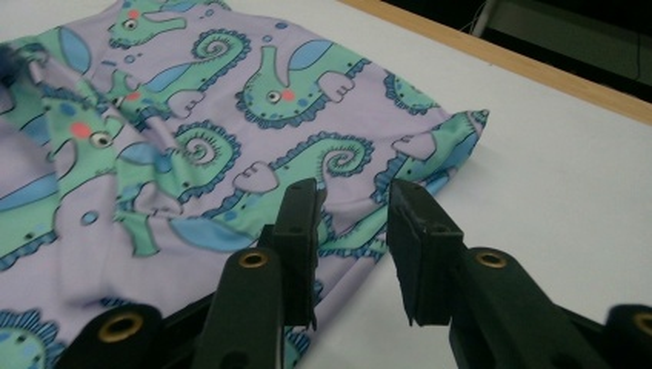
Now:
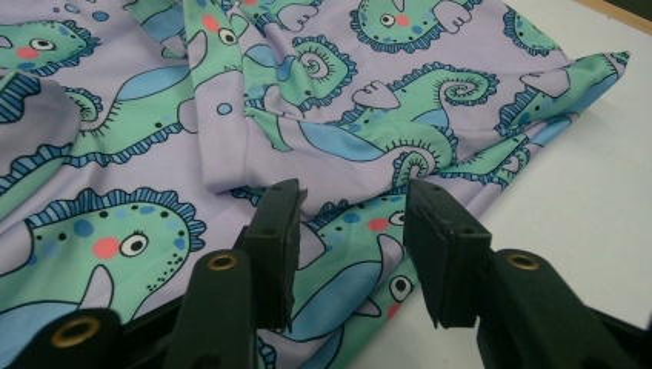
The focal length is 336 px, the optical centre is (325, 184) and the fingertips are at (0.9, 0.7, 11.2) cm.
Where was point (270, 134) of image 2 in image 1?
[139, 236]
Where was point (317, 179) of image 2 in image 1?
[181, 280]
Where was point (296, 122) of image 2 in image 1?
[166, 220]
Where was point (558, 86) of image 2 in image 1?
[426, 150]
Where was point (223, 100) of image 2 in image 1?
[90, 208]
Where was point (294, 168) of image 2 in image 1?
[155, 273]
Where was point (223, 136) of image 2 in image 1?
[84, 248]
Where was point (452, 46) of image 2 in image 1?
[337, 115]
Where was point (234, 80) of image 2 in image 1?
[104, 185]
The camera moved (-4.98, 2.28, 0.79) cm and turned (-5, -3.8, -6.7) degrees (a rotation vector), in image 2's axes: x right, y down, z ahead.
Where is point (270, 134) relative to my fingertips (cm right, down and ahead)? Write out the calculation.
Same point in image 1: (139, 236)
Lens distortion: small
With the camera's turn undone = (139, 236) rotated by (5, 3.8, 6.7) degrees = (165, 185)
Shift in x = 165 - 270 = -105 px
Pixels from centre = 165 - 325 = -160 px
Depth = (focal length * move right - pixels from centre * move ahead) / shift = (336 * (-4.98) - (-160) * 0.79) / (-105) = (-1673.28 - (-126.4)) / (-105) = -1546.88 / (-105) = 14.7 cm
Right of the camera = (x - centre x) * depth / focal length = (270 - 325) * 14.7 / 336 = -2.4 cm
Down from the camera = (y - centre y) * depth / focal length = (134 - 184) * 14.7 / 336 = -2.2 cm
Offset = (right, down, depth) - fingertips = (-2.4, -2.2, 14.7) - (0.9, 0.7, 11.2) = (-3.3, -2.9, 3.5) cm
Would closing now pinch that exact spot? no
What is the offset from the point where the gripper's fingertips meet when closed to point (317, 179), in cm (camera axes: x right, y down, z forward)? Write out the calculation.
Same point in image 1: (181, 280)
Lens distortion: small
With the camera's turn undone = (181, 280) rotated by (5, 3.8, 6.7) degrees = (201, 232)
Shift in x = 201 - 317 = -116 px
Pixels from centre = 201 - 325 = -124 px
Depth = (focal length * move right - pixels from centre * move ahead) / shift = (336 * (-4.98) - (-124) * 0.79) / (-116) = (-1673.28 - (-97.96)) / (-116) = -1575.32 / (-116) = 13.6 cm
Right of the camera = (x - centre x) * depth / focal length = (317 - 325) * 13.6 / 336 = -0.3 cm
Down from the camera = (y - centre y) * depth / focal length = (179 - 184) * 13.6 / 336 = -0.2 cm
Offset = (right, down, depth) - fingertips = (-0.3, -0.2, 13.6) - (0.9, 0.7, 11.2) = (-1.2, -0.9, 2.4) cm
Would closing now pinch that exact spot? no
